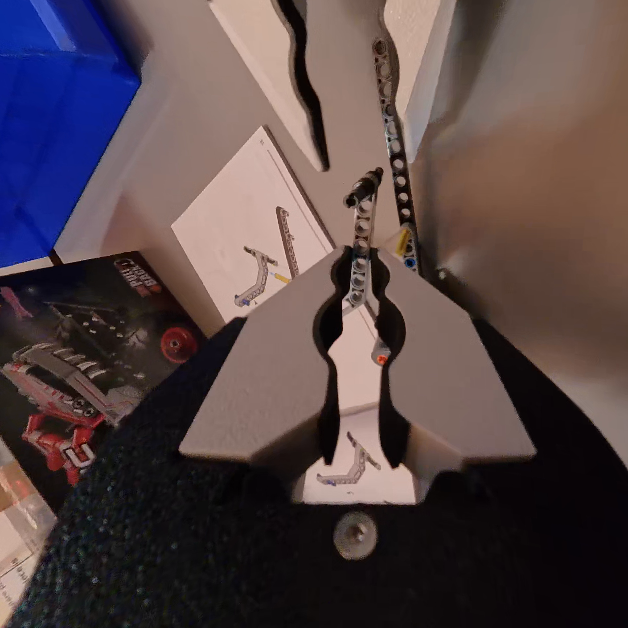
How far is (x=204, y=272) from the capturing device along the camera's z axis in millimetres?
305

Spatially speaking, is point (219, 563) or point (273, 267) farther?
point (273, 267)

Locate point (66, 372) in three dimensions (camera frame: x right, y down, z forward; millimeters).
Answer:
(-157, 35, 263)

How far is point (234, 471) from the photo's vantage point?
0.218 feet

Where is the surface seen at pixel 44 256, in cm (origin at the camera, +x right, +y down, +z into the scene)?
(-30.2, -7.1, 45.5)

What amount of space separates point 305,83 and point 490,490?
0.442ft

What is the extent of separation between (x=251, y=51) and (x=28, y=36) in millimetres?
350

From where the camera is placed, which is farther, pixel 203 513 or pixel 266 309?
pixel 266 309

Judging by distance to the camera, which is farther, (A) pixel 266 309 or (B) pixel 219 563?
(A) pixel 266 309

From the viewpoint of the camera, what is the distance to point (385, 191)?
0.20 meters

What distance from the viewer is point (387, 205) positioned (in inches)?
7.85

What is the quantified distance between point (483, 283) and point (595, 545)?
0.15 metres

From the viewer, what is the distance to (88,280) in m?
0.31

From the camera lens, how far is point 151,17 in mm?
249

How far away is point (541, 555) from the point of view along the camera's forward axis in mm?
47

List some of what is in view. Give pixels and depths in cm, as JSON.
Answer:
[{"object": "blue bin", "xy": [0, 69], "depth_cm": 21.2}, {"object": "yellow pin", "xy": [404, 238], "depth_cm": 16.4}, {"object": "black pin", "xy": [363, 182], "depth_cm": 13.0}, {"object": "instruction sheet", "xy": [246, 231], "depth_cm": 26.5}, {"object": "table", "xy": [190, 138], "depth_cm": 26.7}]

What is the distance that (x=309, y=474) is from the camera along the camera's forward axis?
266mm

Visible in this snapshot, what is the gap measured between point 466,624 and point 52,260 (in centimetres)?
51.7
